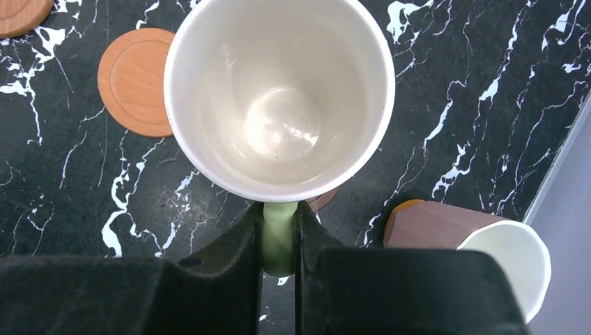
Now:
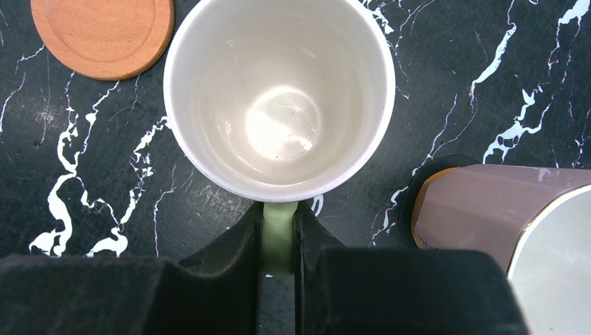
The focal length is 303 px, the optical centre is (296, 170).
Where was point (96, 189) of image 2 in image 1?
[143, 222]
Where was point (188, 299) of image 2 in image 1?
on the gripper
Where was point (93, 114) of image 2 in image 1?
[142, 163]
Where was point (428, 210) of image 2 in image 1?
[397, 233]
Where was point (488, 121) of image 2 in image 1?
[435, 166]
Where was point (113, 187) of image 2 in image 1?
[157, 220]
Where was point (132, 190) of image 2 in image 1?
[173, 222]
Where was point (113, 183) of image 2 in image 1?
[158, 217]
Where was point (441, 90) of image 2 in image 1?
[404, 144]
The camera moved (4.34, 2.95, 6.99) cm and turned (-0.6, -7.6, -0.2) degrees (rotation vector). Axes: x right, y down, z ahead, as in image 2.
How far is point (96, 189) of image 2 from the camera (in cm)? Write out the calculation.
Match in image 1: (143, 222)
Lens distortion: small
With the camera's turn undone = (143, 222) rotated by (0.6, 7.6, 0.2) degrees = (191, 216)
Parallax in x = 191 − 96 = 95 px
Pixels from centre = 191 − 296 = -105 px
Depth = (focal length × move right − pixels from centre × move ahead) / parallax = (303 × 4.34 − (-105) × 6.99) / 95 = (1315.02 − (-733.95)) / 95 = 2048.97 / 95 = 21.6 cm
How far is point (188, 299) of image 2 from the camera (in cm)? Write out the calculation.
Match in image 1: it moves with the camera, so can't triangulate
Depth ≈ 4.5 cm
